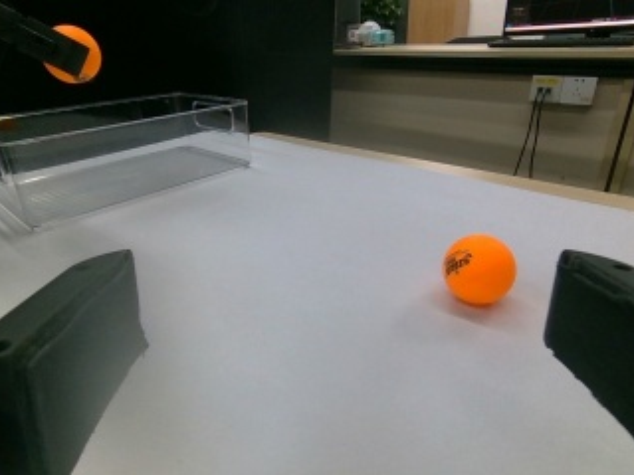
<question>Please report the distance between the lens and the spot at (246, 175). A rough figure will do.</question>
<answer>About 496mm</answer>
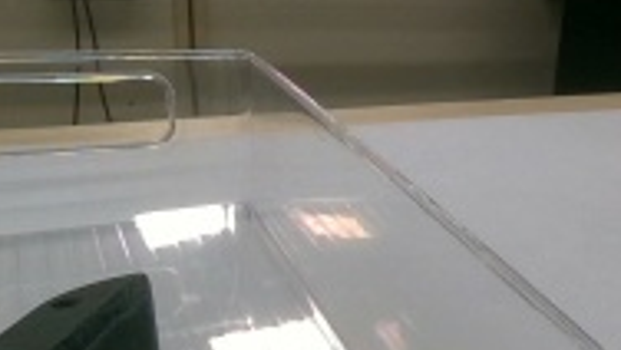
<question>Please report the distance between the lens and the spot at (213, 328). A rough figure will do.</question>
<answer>About 271mm</answer>
